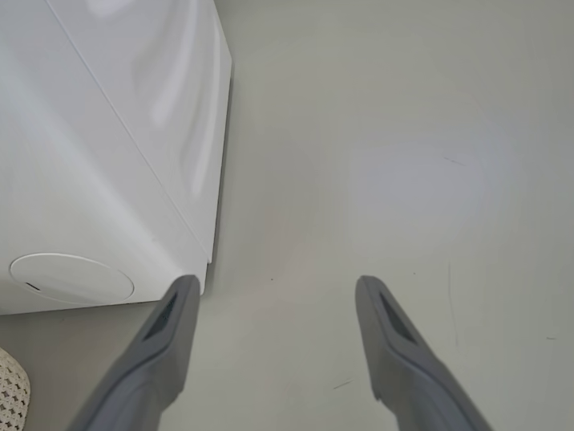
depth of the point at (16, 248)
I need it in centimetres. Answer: 29.5 centimetres.
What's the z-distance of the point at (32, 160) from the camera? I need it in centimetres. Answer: 21.7 centimetres.
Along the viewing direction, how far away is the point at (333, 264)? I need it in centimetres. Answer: 39.2 centimetres.
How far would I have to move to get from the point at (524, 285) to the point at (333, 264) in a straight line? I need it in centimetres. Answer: 16.6 centimetres.
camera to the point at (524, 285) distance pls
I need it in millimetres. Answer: 340 millimetres.
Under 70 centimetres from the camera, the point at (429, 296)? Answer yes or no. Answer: Yes.
